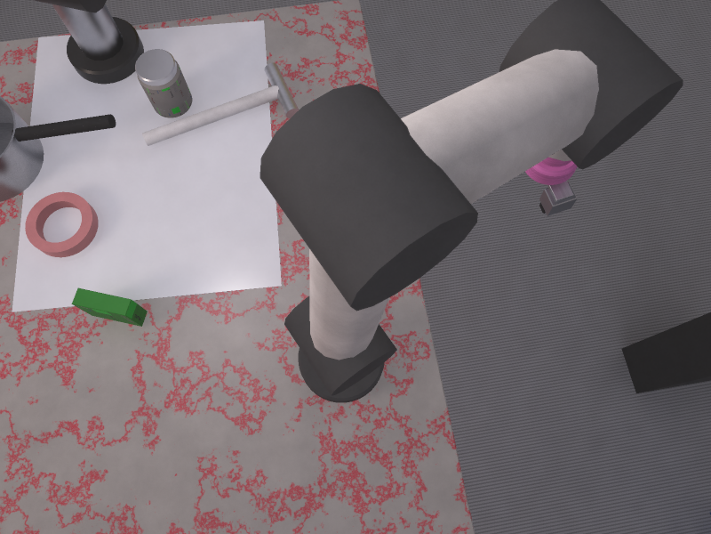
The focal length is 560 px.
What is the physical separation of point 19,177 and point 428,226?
0.898m

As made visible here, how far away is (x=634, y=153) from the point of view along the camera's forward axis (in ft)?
6.544

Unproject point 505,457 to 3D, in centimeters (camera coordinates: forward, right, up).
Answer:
(165.1, 44.3, -56.4)

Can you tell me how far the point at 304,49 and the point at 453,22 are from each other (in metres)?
1.294

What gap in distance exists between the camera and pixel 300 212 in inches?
13.88

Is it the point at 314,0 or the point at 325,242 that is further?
the point at 314,0

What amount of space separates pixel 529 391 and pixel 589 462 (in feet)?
0.853

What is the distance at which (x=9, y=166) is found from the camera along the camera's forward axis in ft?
3.036

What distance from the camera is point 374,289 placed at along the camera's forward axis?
0.358m

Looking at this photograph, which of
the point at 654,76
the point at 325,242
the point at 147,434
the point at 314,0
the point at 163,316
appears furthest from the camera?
the point at 314,0

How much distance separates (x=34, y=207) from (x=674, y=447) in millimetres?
1780

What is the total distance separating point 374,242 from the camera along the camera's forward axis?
1.062ft

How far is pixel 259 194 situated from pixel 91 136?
0.334 meters

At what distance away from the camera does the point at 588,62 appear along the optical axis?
0.441 meters

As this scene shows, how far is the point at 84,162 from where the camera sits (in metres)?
1.005

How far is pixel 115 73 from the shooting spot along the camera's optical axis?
1.038m

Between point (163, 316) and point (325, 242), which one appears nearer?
point (325, 242)

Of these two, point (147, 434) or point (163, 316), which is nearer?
point (147, 434)

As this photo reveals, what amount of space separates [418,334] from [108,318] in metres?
0.500

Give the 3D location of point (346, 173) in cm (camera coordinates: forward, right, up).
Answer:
(33.2, -0.6, 5.5)

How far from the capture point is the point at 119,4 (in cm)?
218.1

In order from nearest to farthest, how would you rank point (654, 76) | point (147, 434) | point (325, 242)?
point (325, 242) < point (654, 76) < point (147, 434)

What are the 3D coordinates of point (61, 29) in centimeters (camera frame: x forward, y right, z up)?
(213.8, -112.5, 90.7)
